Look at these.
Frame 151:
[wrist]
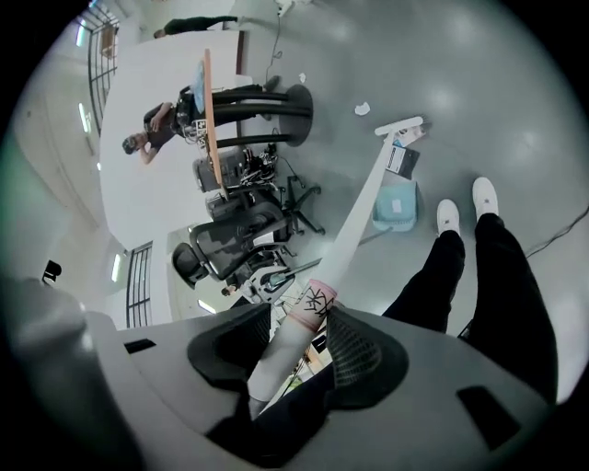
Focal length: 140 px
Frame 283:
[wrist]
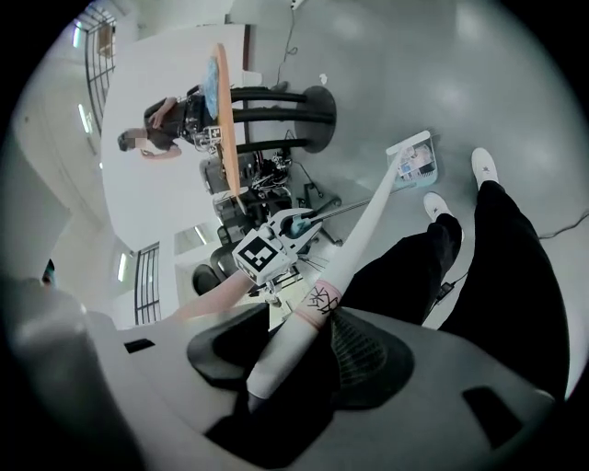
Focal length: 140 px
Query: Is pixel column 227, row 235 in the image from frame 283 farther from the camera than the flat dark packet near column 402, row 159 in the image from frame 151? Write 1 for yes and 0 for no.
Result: 1
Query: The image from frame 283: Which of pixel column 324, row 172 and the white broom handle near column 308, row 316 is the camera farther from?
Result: Pixel column 324, row 172
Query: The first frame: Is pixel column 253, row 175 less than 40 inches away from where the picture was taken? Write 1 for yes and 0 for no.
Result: 0
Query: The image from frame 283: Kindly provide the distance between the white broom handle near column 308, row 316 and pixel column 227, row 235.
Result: 89.8 inches
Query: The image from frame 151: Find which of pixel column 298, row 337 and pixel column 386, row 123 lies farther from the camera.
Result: Pixel column 386, row 123
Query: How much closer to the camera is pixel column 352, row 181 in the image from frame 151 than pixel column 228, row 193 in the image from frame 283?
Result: 58.5 inches
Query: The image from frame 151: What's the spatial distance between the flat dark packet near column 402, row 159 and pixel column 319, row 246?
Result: 42.5 inches
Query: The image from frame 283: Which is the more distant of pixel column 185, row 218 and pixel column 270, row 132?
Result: Pixel column 185, row 218
